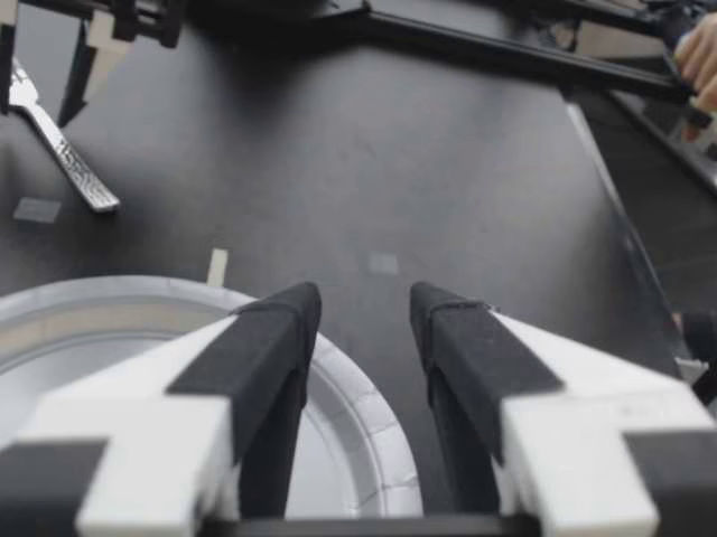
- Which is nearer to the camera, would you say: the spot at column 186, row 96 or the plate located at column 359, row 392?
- The plate located at column 359, row 392 is nearer.
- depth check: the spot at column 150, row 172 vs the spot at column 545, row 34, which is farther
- The spot at column 545, row 34, by depth.
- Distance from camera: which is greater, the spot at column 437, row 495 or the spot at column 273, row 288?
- The spot at column 273, row 288 is the more distant one.
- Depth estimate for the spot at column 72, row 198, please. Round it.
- Depth: 44 cm.
